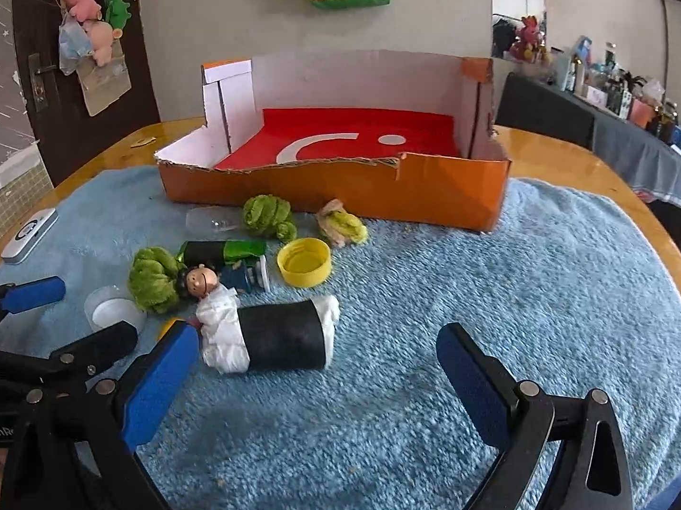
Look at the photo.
The black roll at pixel [282, 335] — how wide is it in reality, in centimetres?
3.4 cm
Now determine: the blue towel or the black roll at pixel [282, 335], which is farther from the camera?
the black roll
